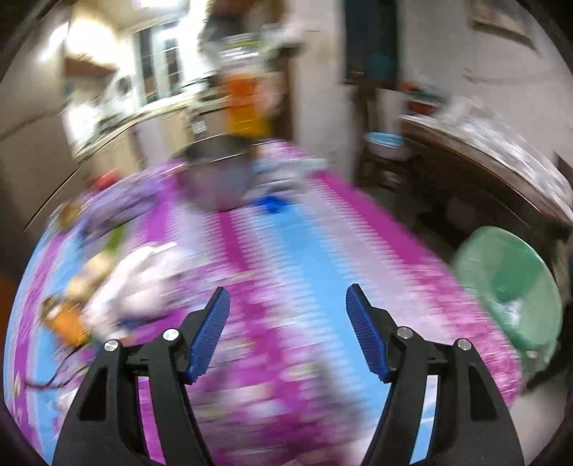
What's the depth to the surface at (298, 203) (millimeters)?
344 mm
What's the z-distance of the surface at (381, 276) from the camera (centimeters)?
23.1 cm
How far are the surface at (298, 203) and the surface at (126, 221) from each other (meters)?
0.316 m
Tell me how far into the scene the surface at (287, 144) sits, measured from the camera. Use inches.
23.0 in
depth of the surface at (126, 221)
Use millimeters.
321 mm
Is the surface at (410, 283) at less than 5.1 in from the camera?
No
